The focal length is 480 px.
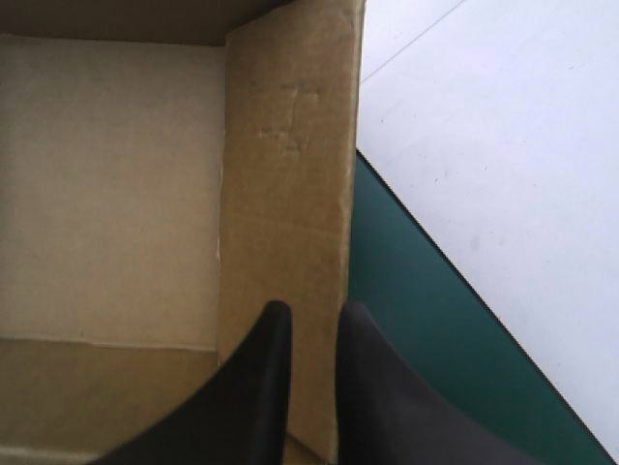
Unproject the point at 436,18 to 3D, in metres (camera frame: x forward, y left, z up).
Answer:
(0.286, -0.076, 0.114)

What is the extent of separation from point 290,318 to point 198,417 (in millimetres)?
44

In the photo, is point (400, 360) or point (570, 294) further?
point (570, 294)

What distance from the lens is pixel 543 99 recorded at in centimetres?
28.4

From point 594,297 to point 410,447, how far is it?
0.269 meters

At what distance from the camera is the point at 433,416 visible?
0.237ft

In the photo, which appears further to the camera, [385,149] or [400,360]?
[385,149]

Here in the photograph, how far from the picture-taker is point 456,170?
0.287m

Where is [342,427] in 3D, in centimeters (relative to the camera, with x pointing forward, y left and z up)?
(10.4, -0.7, -4.7)

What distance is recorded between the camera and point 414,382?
0.083 metres

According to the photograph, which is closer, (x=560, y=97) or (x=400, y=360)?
(x=400, y=360)

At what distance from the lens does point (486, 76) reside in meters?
0.286

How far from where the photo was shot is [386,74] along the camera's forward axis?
28.8 centimetres

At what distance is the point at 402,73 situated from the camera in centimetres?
28.8

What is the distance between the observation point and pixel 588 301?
283mm

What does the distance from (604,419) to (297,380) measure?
22.3cm

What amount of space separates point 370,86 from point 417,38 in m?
0.039
